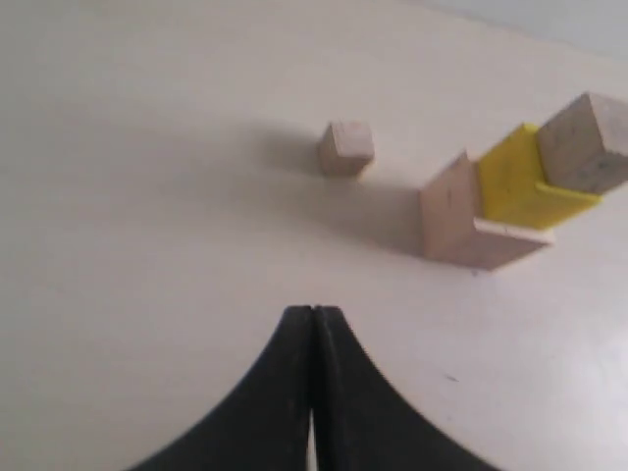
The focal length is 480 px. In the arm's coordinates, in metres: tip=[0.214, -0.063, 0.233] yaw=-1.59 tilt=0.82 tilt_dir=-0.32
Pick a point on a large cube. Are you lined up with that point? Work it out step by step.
Large cube: at (458, 237)
Where the gripper would land if lowered straight down: (203, 397)
Offset right in the image ≈ 0.194 m
Offset up in the image ≈ 0.128 m
Image right, in the arm's axes = (cos(yaw), sin(yaw)) = (cos(-1.59), sin(-1.59)) = (-0.019, -1.000)
Image up, in the arm's axes = (-sin(yaw), cos(yaw)) = (1.000, -0.019)
Move = offset right * image right + offset up * image up = 0.194 * (-0.019, -1.000) + 0.128 * (1.000, -0.019) = (0.124, -0.196) m
Goal = tip + move = (0.214, -0.063) + (0.124, -0.196) = (0.338, -0.259) m
Length of the move = sqrt(0.124^2 + (-0.196)^2) = 0.232 m
Lined up (within 0.02 m)? 0.232 >= 0.02, so no
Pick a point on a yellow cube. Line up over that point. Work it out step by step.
Yellow cube: at (517, 196)
Where the gripper would land if lowered straight down: (203, 397)
Offset right in the image ≈ 0.204 m
Offset up in the image ≈ 0.139 m
Image right, in the arm's axes = (cos(yaw), sin(yaw)) = (cos(-1.59), sin(-1.59)) = (-0.019, -1.000)
Image up, in the arm's axes = (-sin(yaw), cos(yaw)) = (1.000, -0.019)
Move = offset right * image right + offset up * image up = 0.204 * (-0.019, -1.000) + 0.139 * (1.000, -0.019) = (0.135, -0.207) m
Goal = tip + move = (0.214, -0.063) + (0.135, -0.207) = (0.349, -0.270) m
Length of the move = sqrt(0.135^2 + (-0.207)^2) = 0.247 m
Lined up already (within 0.02 m)? 0.247 >= 0.02, so no
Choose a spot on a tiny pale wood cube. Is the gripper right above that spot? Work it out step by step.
Tiny pale wood cube: at (345, 147)
Where the gripper would land if lowered straight down: (203, 397)
Offset right in the image ≈ 0.102 m
Offset up in the image ≈ 0.211 m
Image right, in the arm's axes = (cos(yaw), sin(yaw)) = (cos(-1.59), sin(-1.59)) = (-0.019, -1.000)
Image up, in the arm's axes = (-sin(yaw), cos(yaw)) = (1.000, -0.019)
Move = offset right * image right + offset up * image up = 0.102 * (-0.019, -1.000) + 0.211 * (1.000, -0.019) = (0.209, -0.106) m
Goal = tip + move = (0.214, -0.063) + (0.209, -0.106) = (0.423, -0.169) m
Length of the move = sqrt(0.209^2 + (-0.106)^2) = 0.234 m
Lined up (within 0.02 m)? 0.234 >= 0.02, so no
